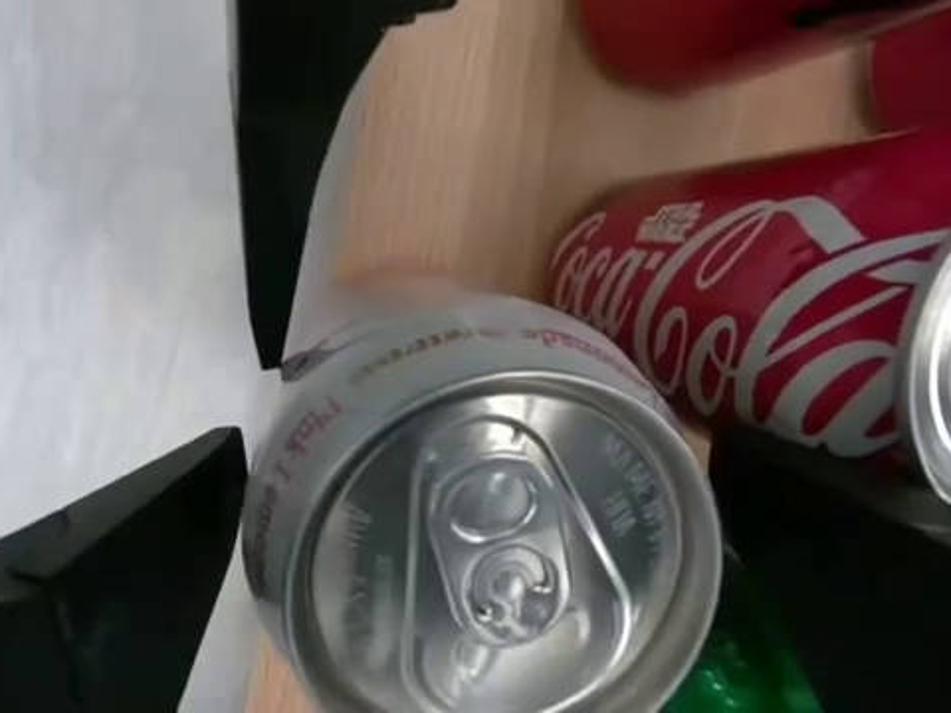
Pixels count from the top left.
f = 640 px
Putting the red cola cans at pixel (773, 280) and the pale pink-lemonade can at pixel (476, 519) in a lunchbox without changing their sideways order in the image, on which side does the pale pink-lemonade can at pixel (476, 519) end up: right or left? left
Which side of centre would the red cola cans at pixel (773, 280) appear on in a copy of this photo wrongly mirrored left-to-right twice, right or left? right
